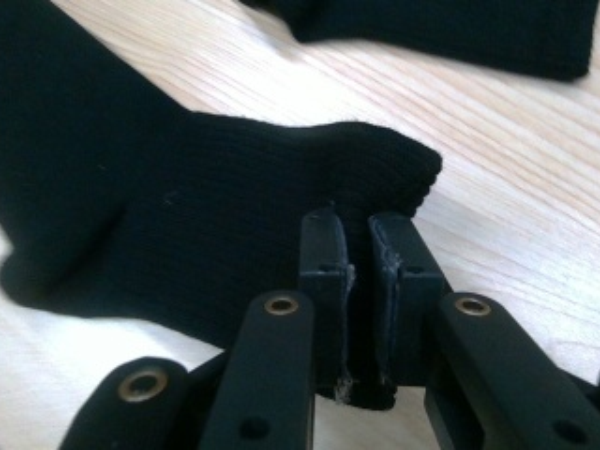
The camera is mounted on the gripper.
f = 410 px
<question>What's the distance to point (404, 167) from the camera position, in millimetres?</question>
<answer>105</answer>
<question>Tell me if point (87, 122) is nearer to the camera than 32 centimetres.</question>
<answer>Yes</answer>
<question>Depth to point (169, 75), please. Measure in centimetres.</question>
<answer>18.1</answer>
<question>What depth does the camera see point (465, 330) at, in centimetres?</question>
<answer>6.4</answer>
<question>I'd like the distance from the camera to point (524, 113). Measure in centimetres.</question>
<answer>15.8</answer>
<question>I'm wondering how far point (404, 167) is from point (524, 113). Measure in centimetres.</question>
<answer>8.6</answer>
